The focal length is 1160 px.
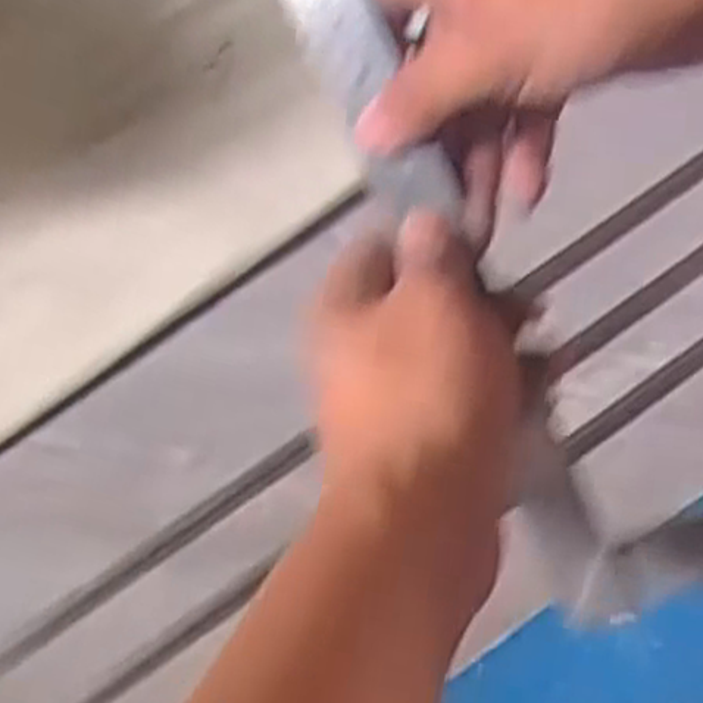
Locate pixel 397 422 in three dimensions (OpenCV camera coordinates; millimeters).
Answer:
(14, 19, 322)

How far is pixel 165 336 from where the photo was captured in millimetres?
684

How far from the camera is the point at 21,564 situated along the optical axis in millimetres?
673

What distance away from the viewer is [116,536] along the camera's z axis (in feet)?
2.17

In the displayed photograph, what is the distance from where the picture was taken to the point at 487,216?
16.42 inches

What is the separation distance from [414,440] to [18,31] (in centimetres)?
41.9

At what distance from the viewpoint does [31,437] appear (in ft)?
2.19

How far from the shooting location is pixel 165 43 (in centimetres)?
66.9

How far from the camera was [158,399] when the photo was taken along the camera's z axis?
673 millimetres

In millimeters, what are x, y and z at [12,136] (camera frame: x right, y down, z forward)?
(-183, -119, 663)

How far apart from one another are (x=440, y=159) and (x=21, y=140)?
33.6 centimetres

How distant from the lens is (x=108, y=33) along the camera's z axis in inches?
25.78

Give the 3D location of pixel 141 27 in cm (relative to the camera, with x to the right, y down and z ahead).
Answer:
(-11.5, -18.2, 66.2)

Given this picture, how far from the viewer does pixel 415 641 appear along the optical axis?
0.30 meters
